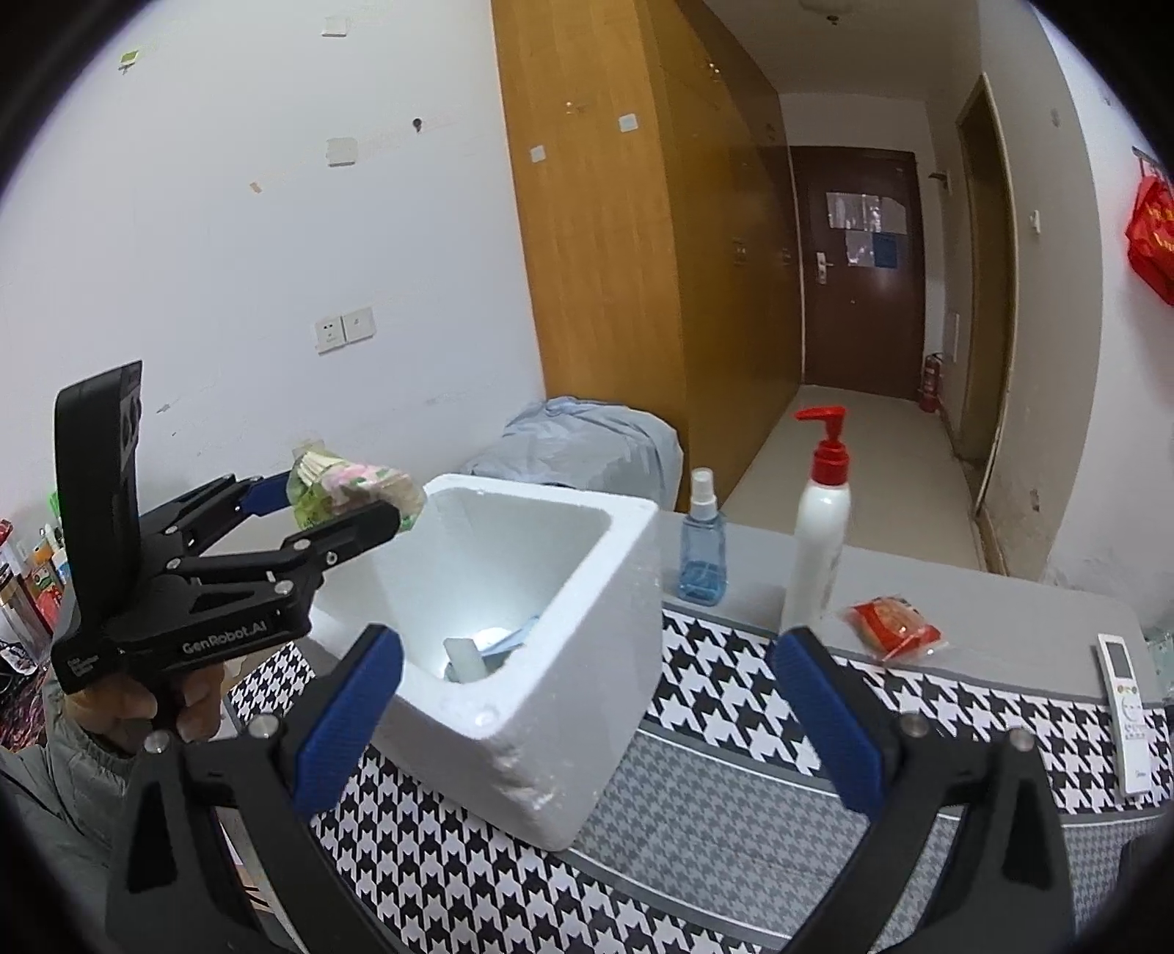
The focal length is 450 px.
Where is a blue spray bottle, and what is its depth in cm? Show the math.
Pixel: (703, 544)
Opposite edges: (680, 535), (725, 538)
Size in pixels = sqrt((725 - 680)^2 + (538 - 535)^2) = 45 px
Real size: about 4.0 cm
Depth = focal length * real size / size in pixels = 450 * 4.0 / 45 = 40.0 cm
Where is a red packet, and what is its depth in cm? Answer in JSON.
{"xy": [892, 624], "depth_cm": 30.6}
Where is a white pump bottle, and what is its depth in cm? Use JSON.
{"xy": [819, 536], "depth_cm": 28.3}
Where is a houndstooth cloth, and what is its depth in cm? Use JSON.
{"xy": [734, 793], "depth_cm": 23.9}
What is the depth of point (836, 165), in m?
2.31
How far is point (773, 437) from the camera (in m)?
2.52
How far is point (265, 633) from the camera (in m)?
0.12
